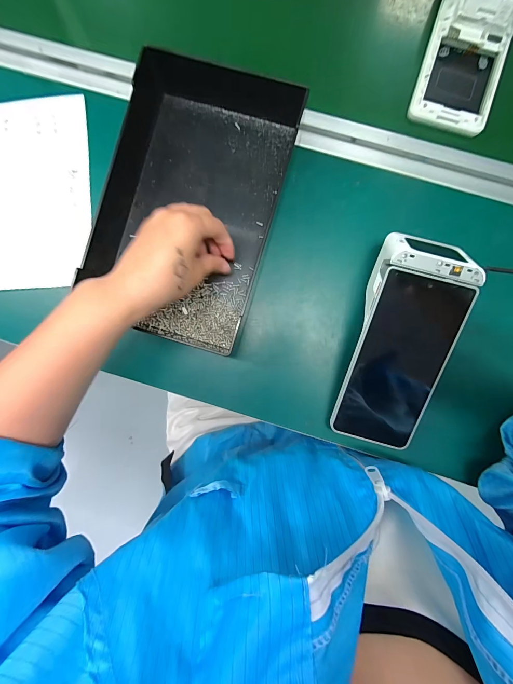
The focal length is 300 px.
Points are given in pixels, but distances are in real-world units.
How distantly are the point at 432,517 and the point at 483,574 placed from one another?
77mm

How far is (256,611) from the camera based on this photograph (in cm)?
13.2

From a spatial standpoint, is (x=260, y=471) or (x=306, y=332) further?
(x=306, y=332)

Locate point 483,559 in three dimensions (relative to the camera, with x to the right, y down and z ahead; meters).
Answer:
(0.156, 0.149, 0.203)

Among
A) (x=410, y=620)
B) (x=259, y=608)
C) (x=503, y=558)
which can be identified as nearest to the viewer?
(x=259, y=608)

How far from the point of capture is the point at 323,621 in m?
0.14

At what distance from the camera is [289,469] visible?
0.828ft

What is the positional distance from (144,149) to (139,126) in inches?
0.88

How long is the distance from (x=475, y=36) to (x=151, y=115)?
1.121 ft

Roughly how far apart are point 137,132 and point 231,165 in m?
0.10

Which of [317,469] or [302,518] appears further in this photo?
[317,469]

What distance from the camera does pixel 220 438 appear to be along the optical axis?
1.413 feet

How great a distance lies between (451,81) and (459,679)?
0.49 meters

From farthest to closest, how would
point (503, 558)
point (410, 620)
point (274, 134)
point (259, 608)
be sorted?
point (274, 134), point (503, 558), point (410, 620), point (259, 608)

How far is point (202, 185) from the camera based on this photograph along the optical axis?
318mm

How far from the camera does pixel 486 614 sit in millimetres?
146

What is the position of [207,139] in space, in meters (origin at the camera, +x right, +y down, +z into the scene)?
(-0.052, -0.216, 0.316)

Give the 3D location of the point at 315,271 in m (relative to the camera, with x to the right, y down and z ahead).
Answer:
(0.064, -0.076, 0.318)

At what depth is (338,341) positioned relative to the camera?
317 mm

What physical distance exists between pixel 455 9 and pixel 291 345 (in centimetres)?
37.6

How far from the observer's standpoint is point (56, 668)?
0.13 metres

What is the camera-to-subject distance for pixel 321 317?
1.043ft

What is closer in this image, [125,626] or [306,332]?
[125,626]
